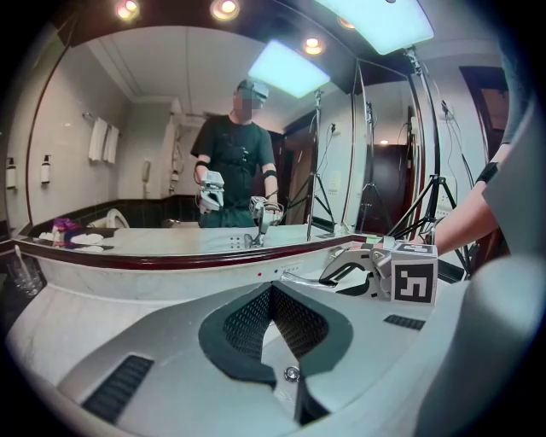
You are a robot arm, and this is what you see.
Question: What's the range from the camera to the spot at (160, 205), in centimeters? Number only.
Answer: 128.7

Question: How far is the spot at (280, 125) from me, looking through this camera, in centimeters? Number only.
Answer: 169.3

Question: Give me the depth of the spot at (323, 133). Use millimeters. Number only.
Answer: 1006

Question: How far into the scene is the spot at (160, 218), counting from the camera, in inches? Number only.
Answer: 52.6

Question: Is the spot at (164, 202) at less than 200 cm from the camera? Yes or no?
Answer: Yes.

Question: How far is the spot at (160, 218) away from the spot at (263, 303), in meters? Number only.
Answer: 1.872

